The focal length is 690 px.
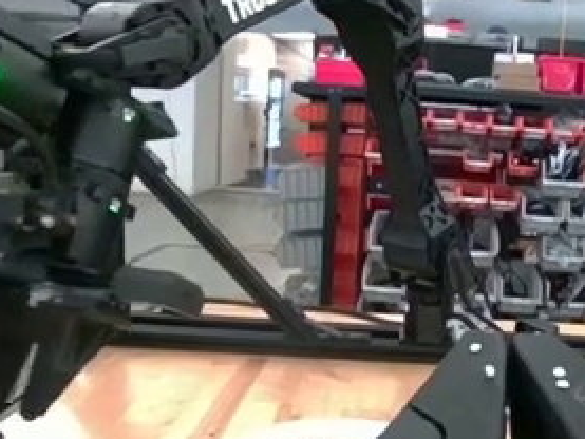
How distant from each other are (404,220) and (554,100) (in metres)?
1.66

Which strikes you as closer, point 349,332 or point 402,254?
point 402,254

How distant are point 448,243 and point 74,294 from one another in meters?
0.42

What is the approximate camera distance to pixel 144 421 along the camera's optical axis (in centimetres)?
61.5

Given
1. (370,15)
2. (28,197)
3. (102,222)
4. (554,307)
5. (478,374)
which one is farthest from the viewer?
(554,307)

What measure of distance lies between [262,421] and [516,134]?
1789 mm

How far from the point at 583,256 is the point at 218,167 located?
9.925 feet

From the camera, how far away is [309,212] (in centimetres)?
272.7

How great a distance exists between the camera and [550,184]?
2.12 metres

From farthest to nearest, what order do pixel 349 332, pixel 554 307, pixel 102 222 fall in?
pixel 554 307
pixel 349 332
pixel 102 222

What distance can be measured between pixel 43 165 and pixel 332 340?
1.358ft

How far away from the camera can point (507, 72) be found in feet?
7.36

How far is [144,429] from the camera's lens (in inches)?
23.67

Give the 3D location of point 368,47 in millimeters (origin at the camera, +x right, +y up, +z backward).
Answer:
(73, 163, -647)

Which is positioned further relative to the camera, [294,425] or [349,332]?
[349,332]

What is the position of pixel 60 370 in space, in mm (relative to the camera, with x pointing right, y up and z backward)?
(-133, -89, -438)

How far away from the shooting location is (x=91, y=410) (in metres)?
0.64

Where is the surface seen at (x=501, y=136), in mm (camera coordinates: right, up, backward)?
(689, 278, -2183)

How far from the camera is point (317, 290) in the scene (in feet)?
8.79

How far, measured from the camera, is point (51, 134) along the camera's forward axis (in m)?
0.46

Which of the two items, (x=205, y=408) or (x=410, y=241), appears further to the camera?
(x=410, y=241)

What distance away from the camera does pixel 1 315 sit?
1.428 ft

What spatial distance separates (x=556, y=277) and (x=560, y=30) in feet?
9.59
